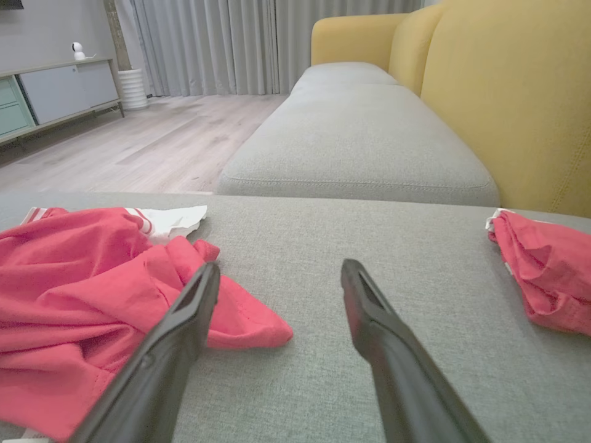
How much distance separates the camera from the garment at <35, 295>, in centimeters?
around 21.1 cm
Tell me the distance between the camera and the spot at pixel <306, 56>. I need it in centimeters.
around 332.7 cm
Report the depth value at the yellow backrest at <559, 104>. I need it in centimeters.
around 48.9 cm
